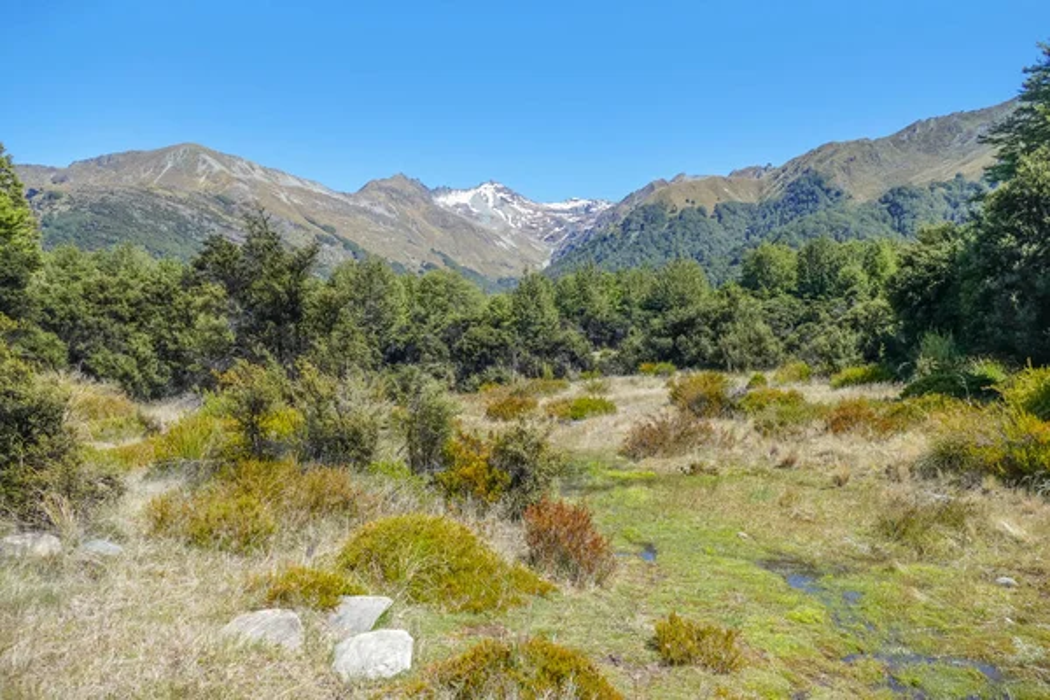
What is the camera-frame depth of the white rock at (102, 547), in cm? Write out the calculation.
Opposite edges: (83, 543), (123, 551)
Physical size across the view ≈ 34.7 cm
Size in pixels = √((123 - 83)² + (551 - 543)²) = 41 px
Focal length ≈ 590 px
Depth = focal length · physical size / size in pixels = 590 · 34.7 / 41 = 499.3 cm
